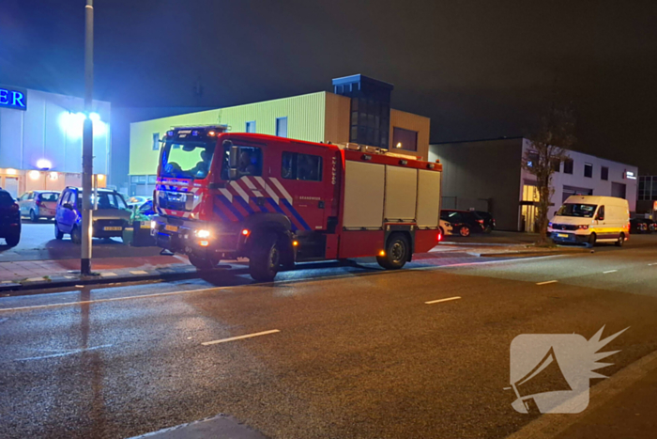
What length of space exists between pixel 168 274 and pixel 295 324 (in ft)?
18.1

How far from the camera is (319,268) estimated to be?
605 inches

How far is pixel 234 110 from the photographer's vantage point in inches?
1501

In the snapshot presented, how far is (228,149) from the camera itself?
11359mm

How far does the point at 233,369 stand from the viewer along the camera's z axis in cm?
580

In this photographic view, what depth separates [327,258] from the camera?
13555 millimetres

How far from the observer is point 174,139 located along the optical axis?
1209 cm

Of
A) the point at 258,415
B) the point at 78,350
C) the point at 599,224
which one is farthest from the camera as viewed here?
the point at 599,224

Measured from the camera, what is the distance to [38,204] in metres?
28.6

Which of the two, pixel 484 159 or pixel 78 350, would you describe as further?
pixel 484 159

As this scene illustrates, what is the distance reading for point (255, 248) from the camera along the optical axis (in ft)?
39.4

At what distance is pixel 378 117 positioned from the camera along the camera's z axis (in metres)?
35.9

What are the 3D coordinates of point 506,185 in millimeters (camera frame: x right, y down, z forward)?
(15368, -2919, 45500)

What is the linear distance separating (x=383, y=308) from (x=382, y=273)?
17.2ft

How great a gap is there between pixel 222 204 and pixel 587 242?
75.7 feet

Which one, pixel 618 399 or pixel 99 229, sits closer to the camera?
pixel 618 399

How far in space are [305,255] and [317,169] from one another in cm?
216

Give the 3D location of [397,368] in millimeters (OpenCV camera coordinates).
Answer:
(798, 1716, 6094)

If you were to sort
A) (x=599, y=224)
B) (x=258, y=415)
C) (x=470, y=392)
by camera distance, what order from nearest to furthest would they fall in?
(x=258, y=415) < (x=470, y=392) < (x=599, y=224)

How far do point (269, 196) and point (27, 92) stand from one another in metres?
32.2

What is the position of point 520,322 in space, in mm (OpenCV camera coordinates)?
(3204, 1723, 8789)

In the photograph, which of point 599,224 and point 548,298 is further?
point 599,224

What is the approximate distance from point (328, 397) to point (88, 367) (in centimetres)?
271
